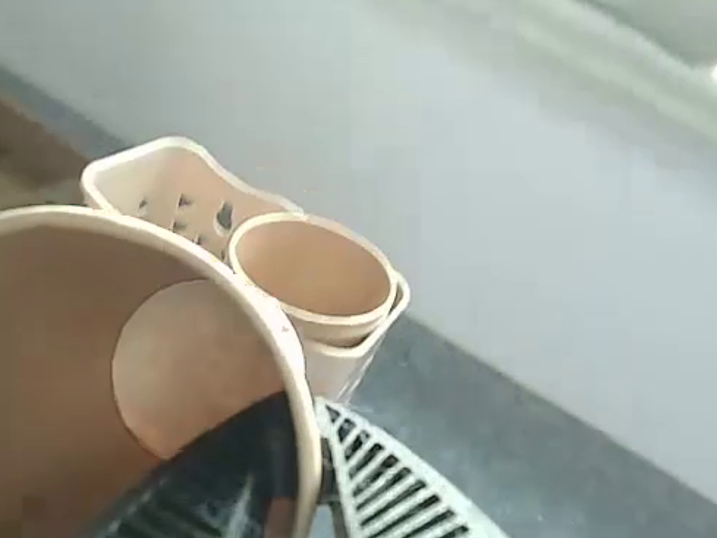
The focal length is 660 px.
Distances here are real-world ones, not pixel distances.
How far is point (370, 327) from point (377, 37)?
0.988 ft

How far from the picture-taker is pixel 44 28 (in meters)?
0.621

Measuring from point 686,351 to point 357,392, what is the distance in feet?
0.805

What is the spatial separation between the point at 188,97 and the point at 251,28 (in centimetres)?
9.2

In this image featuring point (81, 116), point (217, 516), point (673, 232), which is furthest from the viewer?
point (81, 116)

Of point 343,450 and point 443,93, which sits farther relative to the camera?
point 443,93

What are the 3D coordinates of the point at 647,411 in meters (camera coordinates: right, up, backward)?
(0.227, -0.112, -0.523)

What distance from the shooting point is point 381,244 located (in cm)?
56.3

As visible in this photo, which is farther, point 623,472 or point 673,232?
point 623,472

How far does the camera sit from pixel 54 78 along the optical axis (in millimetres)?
638

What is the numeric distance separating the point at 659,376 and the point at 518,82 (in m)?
0.245

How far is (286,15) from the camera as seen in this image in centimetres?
51.9

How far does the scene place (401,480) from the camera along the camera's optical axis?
0.101m

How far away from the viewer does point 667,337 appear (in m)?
0.494

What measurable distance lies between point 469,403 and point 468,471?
0.067 metres

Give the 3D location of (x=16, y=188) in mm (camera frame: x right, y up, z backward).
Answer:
(-266, 63, -513)

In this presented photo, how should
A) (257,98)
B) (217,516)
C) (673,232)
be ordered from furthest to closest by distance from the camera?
(257,98), (673,232), (217,516)

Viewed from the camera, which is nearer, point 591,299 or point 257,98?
point 591,299

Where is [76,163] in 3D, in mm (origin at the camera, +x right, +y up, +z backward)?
(-211, 79, -495)

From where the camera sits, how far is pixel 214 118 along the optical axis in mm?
583

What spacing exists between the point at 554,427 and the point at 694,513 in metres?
0.119

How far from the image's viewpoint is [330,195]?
1.855ft

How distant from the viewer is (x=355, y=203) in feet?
1.830
